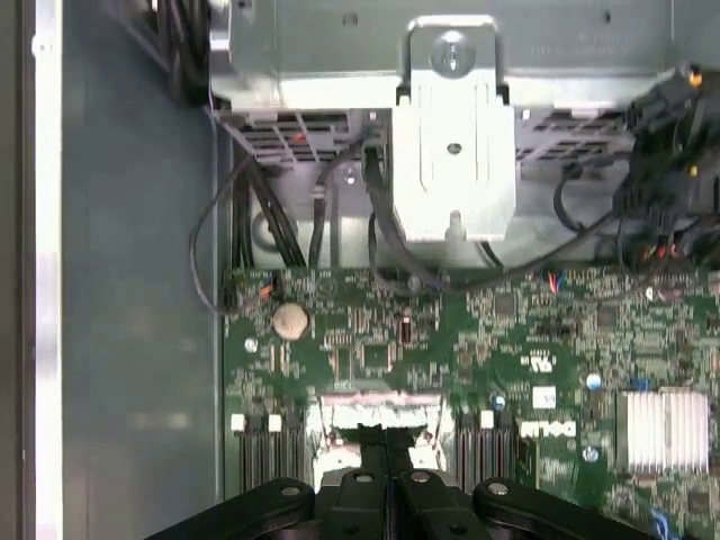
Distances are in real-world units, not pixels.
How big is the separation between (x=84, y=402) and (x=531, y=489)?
0.436 feet

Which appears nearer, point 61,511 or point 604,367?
point 61,511

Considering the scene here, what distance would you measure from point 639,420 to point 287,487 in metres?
0.223

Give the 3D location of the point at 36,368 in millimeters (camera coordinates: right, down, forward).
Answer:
(-83, 24, 113)

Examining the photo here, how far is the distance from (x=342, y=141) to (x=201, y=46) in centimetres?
7.7

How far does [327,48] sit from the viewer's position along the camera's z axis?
177 mm

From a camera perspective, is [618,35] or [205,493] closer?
[618,35]

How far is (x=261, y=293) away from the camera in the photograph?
0.784 ft

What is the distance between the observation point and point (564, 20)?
175 mm

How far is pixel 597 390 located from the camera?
9.98 inches

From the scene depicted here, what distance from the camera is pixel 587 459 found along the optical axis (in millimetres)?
254

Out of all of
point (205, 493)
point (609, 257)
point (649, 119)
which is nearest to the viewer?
point (649, 119)

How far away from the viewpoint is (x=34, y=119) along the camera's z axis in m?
0.112

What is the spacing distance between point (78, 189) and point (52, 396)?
0.205ft

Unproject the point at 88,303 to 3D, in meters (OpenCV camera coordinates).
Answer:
(-0.087, 0.009, 0.141)

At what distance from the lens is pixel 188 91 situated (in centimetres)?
19.0

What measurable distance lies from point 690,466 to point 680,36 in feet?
0.743

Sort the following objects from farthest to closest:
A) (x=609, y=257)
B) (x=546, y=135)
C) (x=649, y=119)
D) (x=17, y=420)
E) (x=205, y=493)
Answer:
(x=609, y=257) > (x=205, y=493) > (x=546, y=135) > (x=649, y=119) > (x=17, y=420)

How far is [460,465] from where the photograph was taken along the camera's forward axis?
0.255 m

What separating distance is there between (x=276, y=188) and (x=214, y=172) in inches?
1.59

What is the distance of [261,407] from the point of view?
0.851ft

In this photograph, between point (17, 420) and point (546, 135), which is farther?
point (546, 135)

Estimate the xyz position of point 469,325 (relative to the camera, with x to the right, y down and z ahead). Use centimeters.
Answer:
(6.3, 2.9, 25.7)
